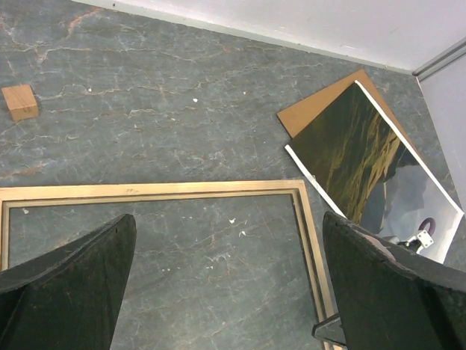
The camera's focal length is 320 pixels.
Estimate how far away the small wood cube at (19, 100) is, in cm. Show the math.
Physical span ≈ 3.8 cm
Edge pixels: (15, 86), (26, 118)
Span in pixels = √((26 - 15)² + (118 - 86)²) = 34 px
Depth = focal length × physical span / span in pixels = 320 × 3.8 / 34 = 35.8 cm
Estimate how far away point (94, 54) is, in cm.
47.2
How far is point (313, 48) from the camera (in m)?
0.692
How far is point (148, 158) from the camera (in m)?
0.458
